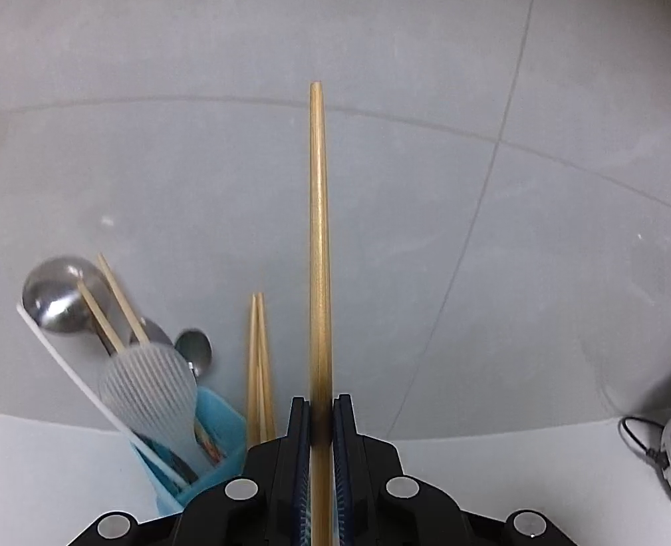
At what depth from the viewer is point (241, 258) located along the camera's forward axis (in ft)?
0.956

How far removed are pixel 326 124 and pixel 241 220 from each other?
3.43 inches

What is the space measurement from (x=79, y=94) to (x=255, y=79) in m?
0.116

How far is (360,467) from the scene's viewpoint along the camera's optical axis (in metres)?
0.081

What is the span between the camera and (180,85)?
0.221m

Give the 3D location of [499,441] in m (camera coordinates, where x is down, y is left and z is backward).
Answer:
(0.210, -0.214, -0.464)

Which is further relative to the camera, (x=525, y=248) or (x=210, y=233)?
(x=525, y=248)

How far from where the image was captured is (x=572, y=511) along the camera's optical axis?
377 mm

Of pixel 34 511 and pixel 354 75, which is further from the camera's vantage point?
pixel 34 511

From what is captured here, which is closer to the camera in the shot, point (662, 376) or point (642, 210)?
point (642, 210)

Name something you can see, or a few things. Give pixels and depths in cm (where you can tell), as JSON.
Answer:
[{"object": "ladle", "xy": [60, 297], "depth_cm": 21.8}, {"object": "blue utensil holder", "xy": [223, 440], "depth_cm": 30.2}, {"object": "wooden chopstick", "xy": [319, 277]}]

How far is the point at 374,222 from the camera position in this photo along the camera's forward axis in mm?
290

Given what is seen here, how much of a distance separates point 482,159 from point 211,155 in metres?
0.185

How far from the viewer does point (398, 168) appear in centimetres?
27.0

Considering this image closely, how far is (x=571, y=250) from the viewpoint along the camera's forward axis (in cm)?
32.5

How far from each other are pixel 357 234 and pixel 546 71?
0.187 meters

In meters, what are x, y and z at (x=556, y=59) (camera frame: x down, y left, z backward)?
(-0.156, -0.158, -0.234)

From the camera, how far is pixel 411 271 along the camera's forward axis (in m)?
0.317
